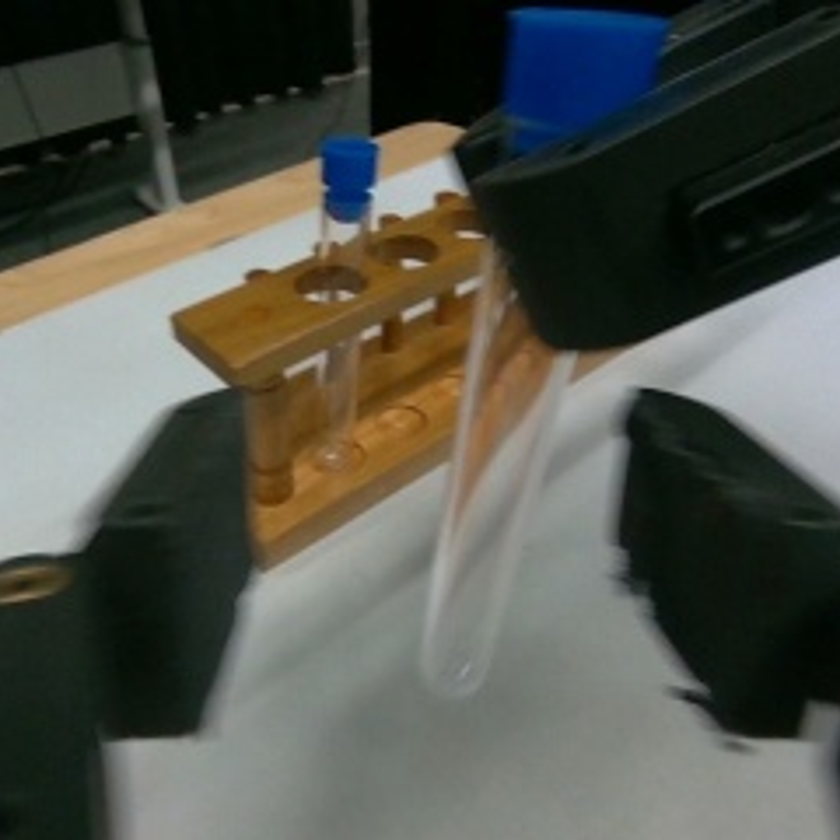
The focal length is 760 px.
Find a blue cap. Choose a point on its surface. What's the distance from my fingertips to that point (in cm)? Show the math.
Where the fingertips would meet: pixel (432, 472), depth ≈ 11.4 cm
Blue cap: pixel (582, 54), depth ≈ 8.6 cm
Ahead = object depth − fingertip depth = 8.6 − 11.4 = -2.8 cm
Right of the fingertips ≈ 1.5 cm
Down from the fingertips ≈ -4.9 cm
Total distance = √(ahead² + right² + down²) = √((-2.8)² + 1.5² + (-4.9)²) = 5.8 cm
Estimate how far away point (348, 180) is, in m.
0.21
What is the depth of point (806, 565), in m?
0.07
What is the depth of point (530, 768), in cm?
20.3
